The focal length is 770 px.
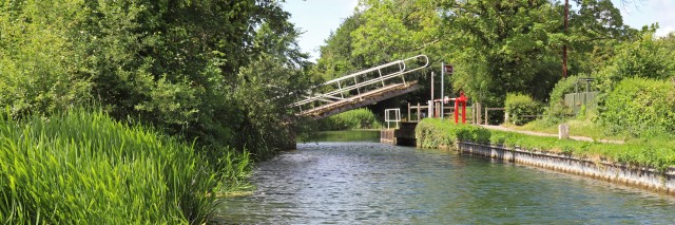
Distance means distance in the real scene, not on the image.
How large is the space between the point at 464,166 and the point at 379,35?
1931 cm

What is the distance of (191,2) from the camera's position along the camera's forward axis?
20.6 meters

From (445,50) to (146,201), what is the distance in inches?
1326

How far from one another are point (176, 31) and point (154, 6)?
0.82 m

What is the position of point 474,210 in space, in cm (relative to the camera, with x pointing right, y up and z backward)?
(278, -199, -1556)

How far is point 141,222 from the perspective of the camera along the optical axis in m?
8.76

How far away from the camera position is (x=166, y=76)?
18344 mm

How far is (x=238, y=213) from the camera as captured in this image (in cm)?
1470

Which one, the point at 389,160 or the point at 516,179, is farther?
the point at 389,160

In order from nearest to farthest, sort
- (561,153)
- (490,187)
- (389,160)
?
(490,187) < (561,153) < (389,160)

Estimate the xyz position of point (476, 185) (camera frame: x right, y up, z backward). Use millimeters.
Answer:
(3647, -1914, -20125)

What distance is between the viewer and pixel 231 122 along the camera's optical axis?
26.2 m

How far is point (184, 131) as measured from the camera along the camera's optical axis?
18266mm

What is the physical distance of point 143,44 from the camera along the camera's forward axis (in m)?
17.8

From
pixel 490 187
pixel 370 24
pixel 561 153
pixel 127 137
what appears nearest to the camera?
pixel 127 137

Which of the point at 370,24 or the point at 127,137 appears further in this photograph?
the point at 370,24

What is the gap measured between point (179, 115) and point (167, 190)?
688cm

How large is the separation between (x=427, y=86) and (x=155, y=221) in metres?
54.9

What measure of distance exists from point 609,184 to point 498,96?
21.9 metres

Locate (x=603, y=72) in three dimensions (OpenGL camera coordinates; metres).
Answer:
(10.43, 1.57, -29.97)

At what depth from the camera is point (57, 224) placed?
26.5ft

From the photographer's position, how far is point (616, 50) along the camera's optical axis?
36156 mm

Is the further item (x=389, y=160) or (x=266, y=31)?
(x=266, y=31)
